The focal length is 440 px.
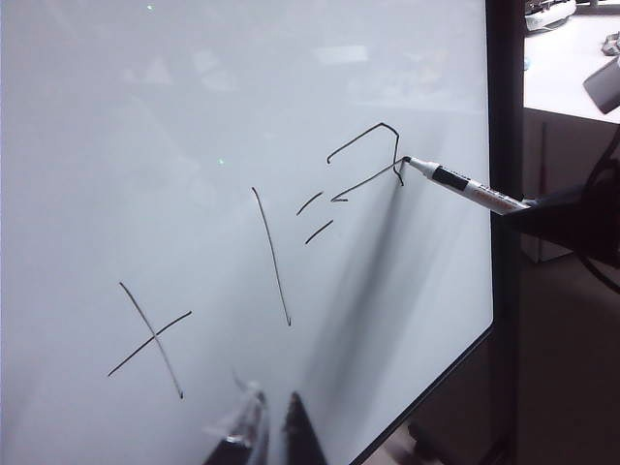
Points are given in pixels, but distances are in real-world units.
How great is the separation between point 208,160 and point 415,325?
30.9cm

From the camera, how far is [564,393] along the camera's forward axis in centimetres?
118.8

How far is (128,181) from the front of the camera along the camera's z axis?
0.24m

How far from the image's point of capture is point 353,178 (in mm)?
351

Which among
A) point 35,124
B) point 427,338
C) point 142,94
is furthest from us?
point 427,338

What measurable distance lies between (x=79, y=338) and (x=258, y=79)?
187mm

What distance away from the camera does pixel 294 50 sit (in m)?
0.28

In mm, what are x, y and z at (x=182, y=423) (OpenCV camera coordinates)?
(-100, 140, 325)

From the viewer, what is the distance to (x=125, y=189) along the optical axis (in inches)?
9.67

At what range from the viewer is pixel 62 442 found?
27.2 centimetres

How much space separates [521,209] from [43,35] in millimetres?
314

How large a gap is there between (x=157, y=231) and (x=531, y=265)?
5.206ft

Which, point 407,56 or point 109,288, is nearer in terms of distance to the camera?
point 109,288

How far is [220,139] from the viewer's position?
0.887 feet

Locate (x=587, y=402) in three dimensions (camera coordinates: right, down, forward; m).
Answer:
(0.705, 0.443, 1.155)

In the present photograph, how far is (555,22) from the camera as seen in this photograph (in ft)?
4.17

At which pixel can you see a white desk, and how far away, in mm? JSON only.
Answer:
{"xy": [572, 58], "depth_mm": 1062}

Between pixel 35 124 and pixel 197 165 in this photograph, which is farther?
pixel 197 165
